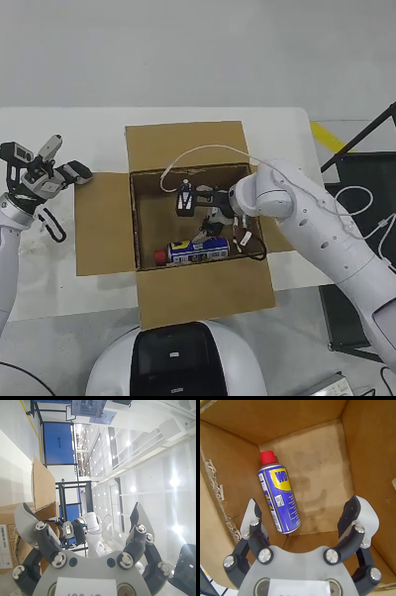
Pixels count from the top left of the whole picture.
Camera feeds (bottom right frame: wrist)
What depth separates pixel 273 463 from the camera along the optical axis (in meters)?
0.19

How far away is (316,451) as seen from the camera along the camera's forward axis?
8.40 inches

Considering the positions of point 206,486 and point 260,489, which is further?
point 260,489

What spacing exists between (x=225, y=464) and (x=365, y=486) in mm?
244

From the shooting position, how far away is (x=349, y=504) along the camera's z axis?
0.09m

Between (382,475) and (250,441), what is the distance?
0.836 ft

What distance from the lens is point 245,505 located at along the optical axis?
0.530 feet

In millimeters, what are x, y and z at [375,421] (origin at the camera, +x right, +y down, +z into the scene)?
(100, -99, 94)

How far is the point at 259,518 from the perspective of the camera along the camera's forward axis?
0.300 feet

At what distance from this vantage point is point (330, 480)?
224 millimetres

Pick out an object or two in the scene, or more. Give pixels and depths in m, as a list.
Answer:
- box floor (320, 474): 0.225 m
- spray can (278, 496): 0.195 m

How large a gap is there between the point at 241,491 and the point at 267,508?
3.19 inches

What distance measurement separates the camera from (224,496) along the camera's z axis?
0.417ft

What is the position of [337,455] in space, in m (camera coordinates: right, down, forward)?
(0.097, -0.103, 0.205)

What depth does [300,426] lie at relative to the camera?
7.27 inches

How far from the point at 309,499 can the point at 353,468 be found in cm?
13.6

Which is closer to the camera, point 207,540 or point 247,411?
point 247,411

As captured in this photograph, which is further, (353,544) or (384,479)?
(384,479)
